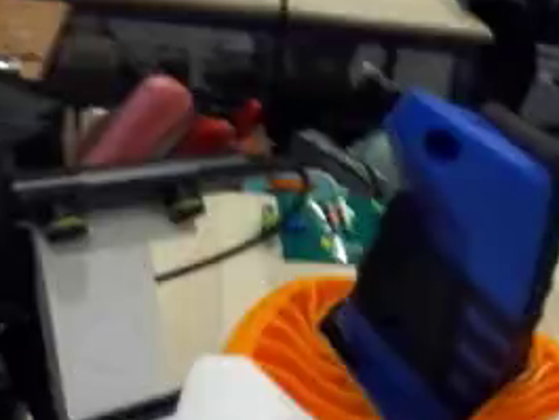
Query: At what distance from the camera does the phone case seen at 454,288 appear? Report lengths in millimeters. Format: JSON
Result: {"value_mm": 162}
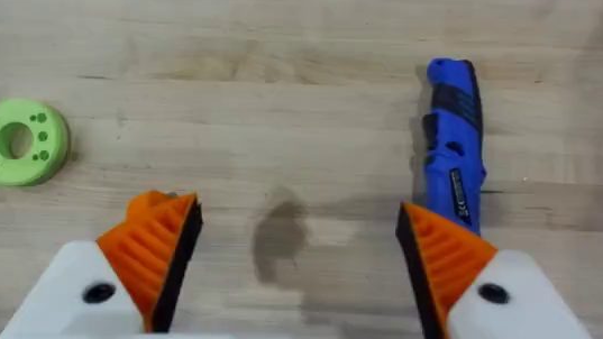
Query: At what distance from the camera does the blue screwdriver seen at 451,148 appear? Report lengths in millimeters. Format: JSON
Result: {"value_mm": 382}
